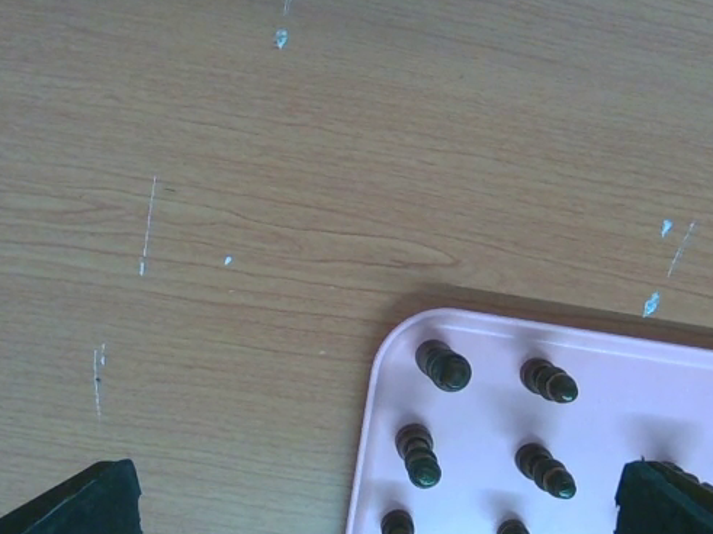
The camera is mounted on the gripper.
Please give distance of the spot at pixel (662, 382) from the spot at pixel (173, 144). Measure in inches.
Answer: Approximately 10.3 inches.
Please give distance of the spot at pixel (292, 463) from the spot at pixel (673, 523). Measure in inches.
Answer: Approximately 8.5 inches.
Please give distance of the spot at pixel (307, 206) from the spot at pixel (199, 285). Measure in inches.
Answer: Approximately 2.5 inches.
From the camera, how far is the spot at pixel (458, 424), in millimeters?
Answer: Roughly 268 millimeters.
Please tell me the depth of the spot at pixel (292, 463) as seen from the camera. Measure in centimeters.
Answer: I'd say 26.9 centimeters.
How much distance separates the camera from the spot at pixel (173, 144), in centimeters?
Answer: Looks like 27.2 centimeters.
